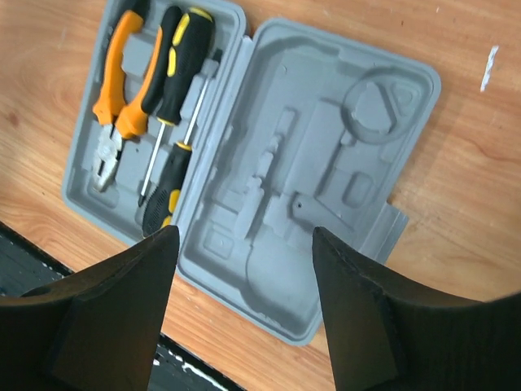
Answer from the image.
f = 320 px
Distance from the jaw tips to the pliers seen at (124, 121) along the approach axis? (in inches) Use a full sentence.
For the fingertips to be even with the pliers seen at (124, 121), the arm must advance 4.8 in.
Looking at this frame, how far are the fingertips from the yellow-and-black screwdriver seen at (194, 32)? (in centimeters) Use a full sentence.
The yellow-and-black screwdriver seen at (194, 32) is located 15.5 cm from the end effector's fingertips.
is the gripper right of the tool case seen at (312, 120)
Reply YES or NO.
NO
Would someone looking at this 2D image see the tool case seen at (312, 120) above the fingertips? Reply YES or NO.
YES.
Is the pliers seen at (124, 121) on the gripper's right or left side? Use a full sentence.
The pliers seen at (124, 121) lies to the gripper's left.
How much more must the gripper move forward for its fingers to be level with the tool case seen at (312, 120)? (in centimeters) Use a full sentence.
Along the tool axis, the tool case seen at (312, 120) sits beyond the tool tip by 9.0 cm.
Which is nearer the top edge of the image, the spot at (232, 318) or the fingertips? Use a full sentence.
The fingertips are closer to the top edge than the spot at (232, 318).
